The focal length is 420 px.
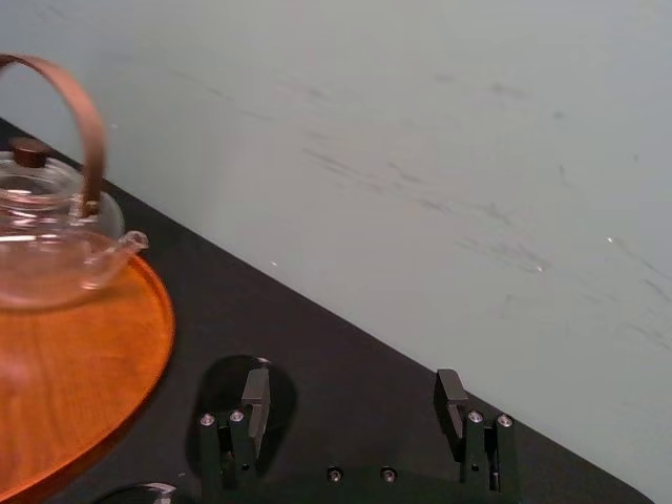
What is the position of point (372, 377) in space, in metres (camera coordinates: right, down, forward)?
(0.035, 0.122, 0.422)

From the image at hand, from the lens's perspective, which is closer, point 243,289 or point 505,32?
point 505,32

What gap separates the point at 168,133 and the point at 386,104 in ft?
0.976

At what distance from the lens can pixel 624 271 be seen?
371mm

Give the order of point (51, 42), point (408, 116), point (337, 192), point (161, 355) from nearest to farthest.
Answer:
point (161, 355) → point (408, 116) → point (337, 192) → point (51, 42)

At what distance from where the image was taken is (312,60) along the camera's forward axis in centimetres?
43.2

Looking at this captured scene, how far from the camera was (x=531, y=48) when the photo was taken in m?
0.351

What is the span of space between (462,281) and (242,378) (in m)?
0.249

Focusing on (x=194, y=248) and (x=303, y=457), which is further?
(x=194, y=248)

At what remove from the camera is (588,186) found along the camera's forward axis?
1.193 feet

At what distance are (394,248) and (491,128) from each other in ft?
0.506

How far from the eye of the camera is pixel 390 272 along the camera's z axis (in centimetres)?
46.4

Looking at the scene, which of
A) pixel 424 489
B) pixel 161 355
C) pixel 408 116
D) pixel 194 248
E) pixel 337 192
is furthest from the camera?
pixel 194 248

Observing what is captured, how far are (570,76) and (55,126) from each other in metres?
0.687

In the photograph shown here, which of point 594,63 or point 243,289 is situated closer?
point 594,63

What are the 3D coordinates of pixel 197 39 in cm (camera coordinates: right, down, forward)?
(-16.4, -25.7, 48.1)

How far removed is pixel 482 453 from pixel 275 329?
0.315 meters

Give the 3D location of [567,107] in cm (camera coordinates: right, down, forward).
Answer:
(19.8, -13.0, 35.3)

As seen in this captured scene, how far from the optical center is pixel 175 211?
0.568m

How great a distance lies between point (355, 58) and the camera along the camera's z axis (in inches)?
16.28

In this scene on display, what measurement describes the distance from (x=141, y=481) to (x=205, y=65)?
43.6cm

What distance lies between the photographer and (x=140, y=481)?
259 millimetres

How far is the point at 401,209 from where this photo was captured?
0.439m
